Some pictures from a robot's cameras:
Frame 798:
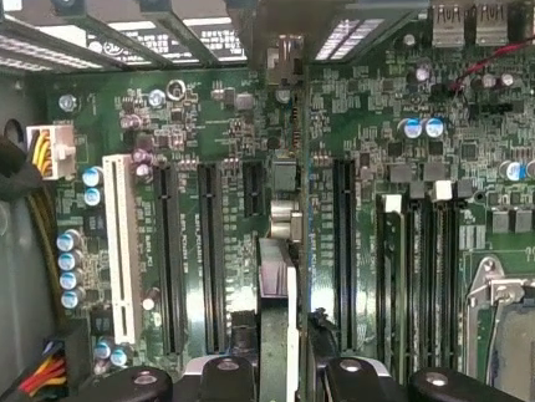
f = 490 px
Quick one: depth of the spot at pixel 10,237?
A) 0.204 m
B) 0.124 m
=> A
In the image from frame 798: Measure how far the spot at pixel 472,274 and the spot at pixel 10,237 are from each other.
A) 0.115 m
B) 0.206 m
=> B
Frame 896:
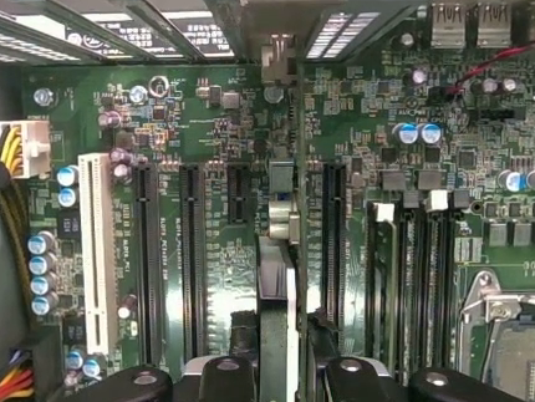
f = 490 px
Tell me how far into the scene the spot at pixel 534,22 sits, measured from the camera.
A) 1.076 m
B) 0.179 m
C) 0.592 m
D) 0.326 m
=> B
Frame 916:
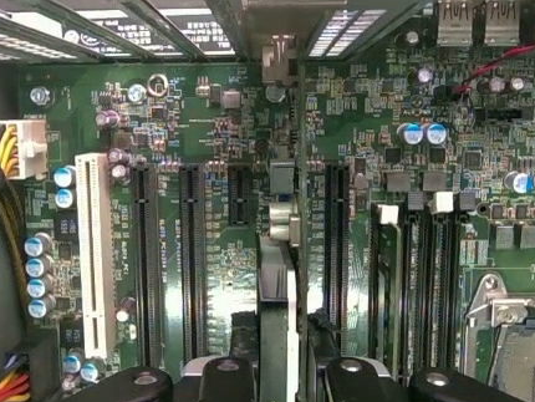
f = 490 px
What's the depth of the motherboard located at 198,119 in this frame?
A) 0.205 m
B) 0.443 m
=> A
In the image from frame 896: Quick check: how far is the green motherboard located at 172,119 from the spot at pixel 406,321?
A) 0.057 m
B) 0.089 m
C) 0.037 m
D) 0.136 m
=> D
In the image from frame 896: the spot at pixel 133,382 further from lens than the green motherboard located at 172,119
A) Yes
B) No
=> B
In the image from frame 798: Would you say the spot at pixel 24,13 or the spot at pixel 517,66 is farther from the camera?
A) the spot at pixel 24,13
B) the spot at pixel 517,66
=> B
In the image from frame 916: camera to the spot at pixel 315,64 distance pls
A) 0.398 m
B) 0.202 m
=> B
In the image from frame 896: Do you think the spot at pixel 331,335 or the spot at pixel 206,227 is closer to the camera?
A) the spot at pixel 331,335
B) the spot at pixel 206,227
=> A
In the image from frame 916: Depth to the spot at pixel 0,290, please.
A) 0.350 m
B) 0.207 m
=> B
